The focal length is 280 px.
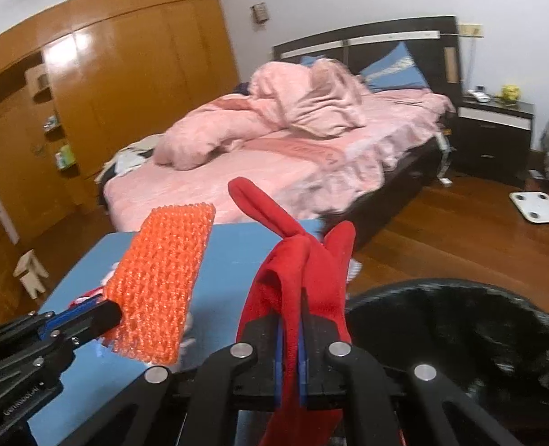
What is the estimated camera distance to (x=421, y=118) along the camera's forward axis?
123.8 cm

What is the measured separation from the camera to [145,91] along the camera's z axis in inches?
105.84

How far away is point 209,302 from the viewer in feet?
1.21

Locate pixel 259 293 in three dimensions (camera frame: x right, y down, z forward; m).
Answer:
(-0.007, 0.032, 0.124)

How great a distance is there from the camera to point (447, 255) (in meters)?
0.96

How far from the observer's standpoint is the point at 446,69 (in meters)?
1.40

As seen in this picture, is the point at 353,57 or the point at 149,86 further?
the point at 149,86

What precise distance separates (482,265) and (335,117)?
84.1 cm

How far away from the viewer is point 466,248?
955 mm

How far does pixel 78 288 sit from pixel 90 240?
2008mm

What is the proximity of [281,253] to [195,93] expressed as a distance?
139.20 inches

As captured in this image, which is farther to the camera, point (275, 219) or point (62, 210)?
point (62, 210)

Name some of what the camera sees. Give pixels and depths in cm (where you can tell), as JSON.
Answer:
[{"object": "red cloth", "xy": [322, 278], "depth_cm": 13.1}, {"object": "black-lined bin", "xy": [513, 351]}]

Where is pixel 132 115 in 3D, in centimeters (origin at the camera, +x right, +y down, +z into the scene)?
(-163.3, -122.3, 269.1)

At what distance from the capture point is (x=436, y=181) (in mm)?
1431

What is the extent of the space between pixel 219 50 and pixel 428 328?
3790 millimetres

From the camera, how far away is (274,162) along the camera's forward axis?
37.04 inches

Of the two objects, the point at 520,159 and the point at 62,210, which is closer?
the point at 520,159
